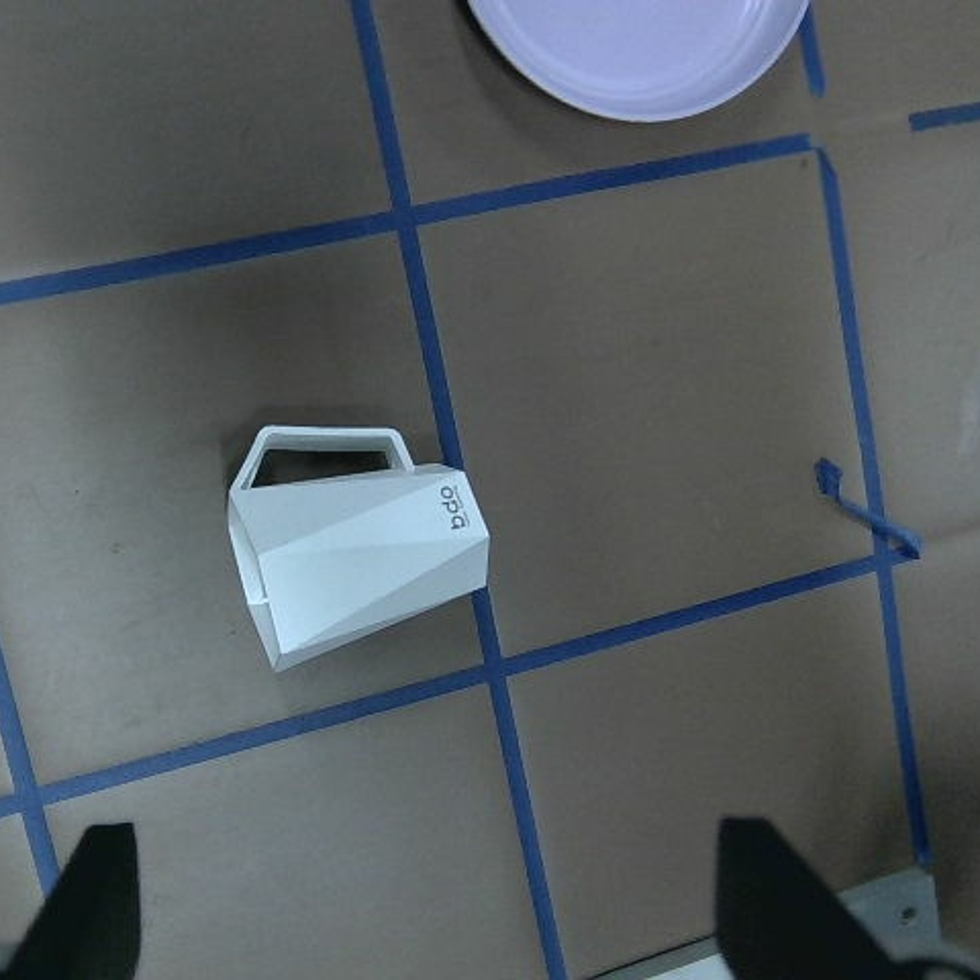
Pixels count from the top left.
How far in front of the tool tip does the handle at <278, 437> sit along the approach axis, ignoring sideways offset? ~0.297m
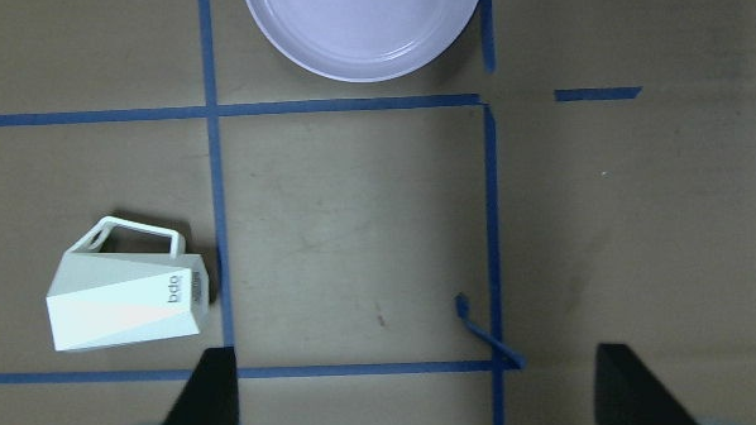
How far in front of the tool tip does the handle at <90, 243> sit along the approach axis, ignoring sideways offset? ~0.340m
